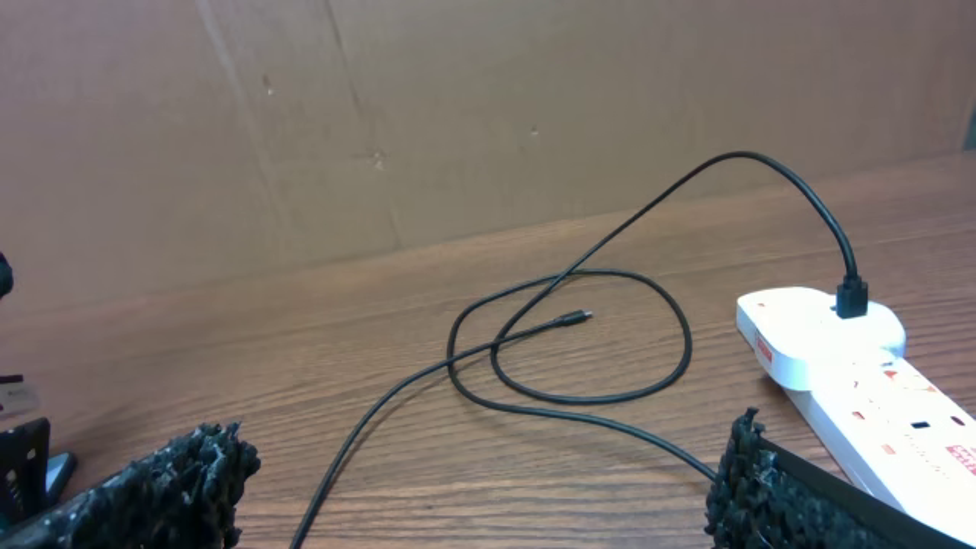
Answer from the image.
[request] Under 0.6 m from my fingertips to the black plug at (851, 290)?
A: Yes B: No
[reply] A
[request] L/R offset to the white socket strip at (892, 427) from the tips?
A: 0.204 m left B: 0.204 m right
[reply] B
[request] Determine if the end effector, advanced 0.07 m along its pointing direction, would still be short of the white socket strip at (892, 427).
A: Yes B: No
[reply] A
